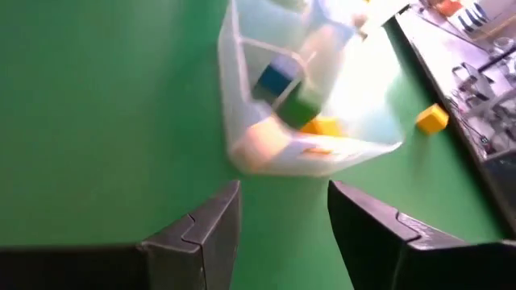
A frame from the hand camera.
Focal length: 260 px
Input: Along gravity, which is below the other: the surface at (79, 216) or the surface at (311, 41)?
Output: surface at (79, 216)
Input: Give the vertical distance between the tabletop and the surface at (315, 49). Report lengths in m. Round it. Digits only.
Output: 0.03
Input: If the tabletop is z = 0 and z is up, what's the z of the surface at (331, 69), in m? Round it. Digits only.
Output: 0.04
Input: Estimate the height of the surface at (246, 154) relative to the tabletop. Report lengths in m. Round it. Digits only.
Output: 0.02
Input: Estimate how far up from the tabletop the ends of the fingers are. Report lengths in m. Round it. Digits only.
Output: 0.11
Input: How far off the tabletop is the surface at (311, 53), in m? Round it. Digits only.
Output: 0.02
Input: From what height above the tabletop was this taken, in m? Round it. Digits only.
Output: 0.20
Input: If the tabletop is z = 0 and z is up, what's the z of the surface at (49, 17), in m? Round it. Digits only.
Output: 0.00
